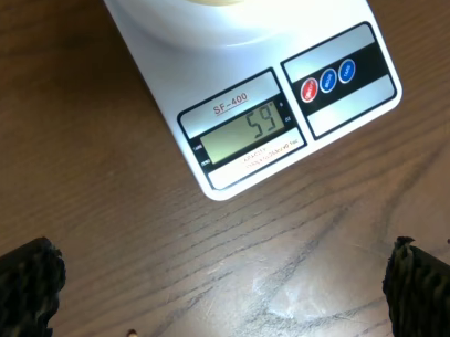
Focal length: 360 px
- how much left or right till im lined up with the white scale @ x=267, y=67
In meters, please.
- 0.023 m to the right.
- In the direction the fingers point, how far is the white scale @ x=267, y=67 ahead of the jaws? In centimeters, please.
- 15.1 cm.
